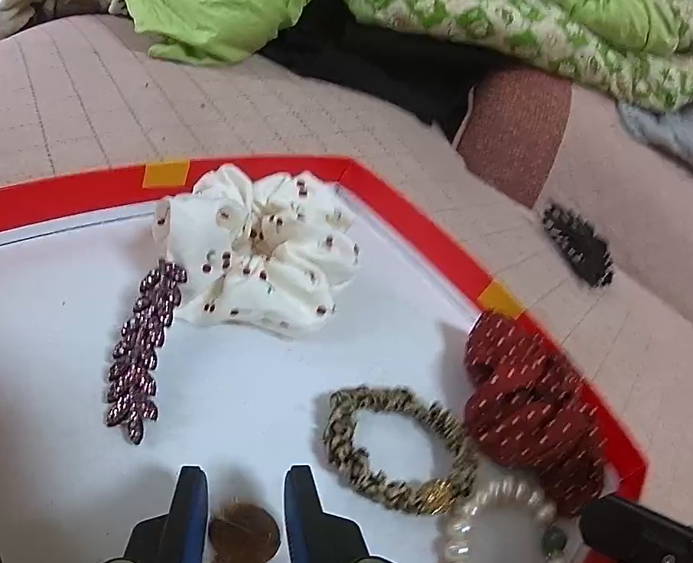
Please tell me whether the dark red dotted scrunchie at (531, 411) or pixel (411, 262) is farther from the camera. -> pixel (411, 262)
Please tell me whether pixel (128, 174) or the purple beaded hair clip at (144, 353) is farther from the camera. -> pixel (128, 174)
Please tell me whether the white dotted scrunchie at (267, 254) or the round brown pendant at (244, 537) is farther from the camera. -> white dotted scrunchie
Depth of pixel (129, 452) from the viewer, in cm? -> 12.5
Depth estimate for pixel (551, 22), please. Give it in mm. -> 464
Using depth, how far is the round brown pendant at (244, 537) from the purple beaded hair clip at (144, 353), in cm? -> 6.7
